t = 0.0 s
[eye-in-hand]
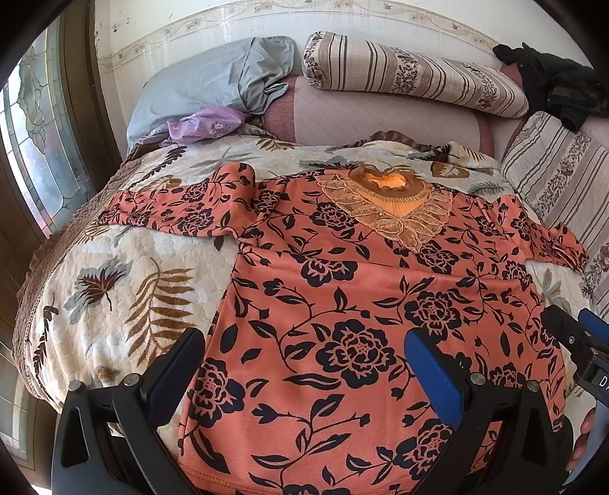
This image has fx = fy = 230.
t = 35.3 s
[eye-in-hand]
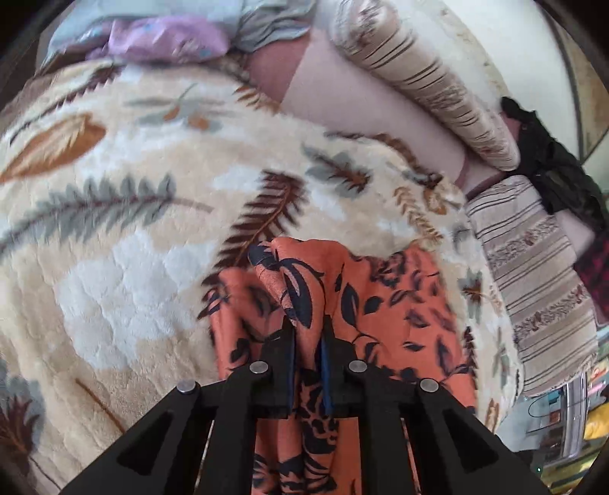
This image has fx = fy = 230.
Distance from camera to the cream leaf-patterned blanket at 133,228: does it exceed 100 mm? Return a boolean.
True

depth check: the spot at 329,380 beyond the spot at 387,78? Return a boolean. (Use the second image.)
False

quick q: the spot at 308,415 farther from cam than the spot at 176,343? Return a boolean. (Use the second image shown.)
False

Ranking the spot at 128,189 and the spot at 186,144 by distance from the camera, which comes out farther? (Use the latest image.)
The spot at 186,144

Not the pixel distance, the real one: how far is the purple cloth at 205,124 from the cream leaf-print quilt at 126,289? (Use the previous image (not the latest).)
488 mm

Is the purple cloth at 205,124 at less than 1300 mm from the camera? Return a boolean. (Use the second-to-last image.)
True

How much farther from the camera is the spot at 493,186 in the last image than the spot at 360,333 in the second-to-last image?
386 mm

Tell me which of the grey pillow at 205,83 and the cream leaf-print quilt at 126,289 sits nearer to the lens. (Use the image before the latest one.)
The cream leaf-print quilt

